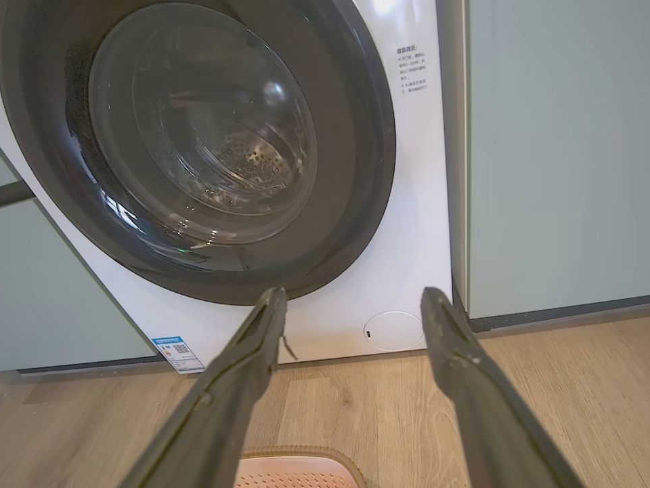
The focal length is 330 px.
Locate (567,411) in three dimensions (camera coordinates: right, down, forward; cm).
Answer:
(38.8, 26.9, 50.3)

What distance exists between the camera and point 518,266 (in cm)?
53.1

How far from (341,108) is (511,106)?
0.710 ft

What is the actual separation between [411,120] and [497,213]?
198 mm

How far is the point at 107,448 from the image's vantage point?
68.7 centimetres

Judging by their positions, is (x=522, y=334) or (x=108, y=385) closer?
(x=522, y=334)

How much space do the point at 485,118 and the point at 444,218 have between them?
14.3 cm

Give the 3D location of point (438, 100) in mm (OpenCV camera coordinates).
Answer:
(137, -173, 394)

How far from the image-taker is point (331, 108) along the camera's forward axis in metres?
0.388

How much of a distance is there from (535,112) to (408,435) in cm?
52.1

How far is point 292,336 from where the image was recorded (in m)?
0.655

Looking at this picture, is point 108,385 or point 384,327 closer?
point 384,327

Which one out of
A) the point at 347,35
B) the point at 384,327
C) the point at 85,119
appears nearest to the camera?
the point at 347,35

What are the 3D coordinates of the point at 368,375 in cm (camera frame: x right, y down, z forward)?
(8.6, 25.9, 65.7)

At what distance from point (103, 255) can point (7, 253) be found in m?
0.193

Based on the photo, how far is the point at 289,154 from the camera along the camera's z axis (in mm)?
463

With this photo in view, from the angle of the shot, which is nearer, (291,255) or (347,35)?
(347,35)

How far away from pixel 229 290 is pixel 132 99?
0.969ft

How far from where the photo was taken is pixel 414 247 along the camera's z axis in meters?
0.511

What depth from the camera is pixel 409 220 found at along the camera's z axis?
0.485 m

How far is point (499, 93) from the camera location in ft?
1.294

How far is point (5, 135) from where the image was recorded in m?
0.470

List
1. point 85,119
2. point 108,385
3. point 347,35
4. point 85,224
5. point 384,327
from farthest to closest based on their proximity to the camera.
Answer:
point 108,385
point 384,327
point 85,224
point 85,119
point 347,35
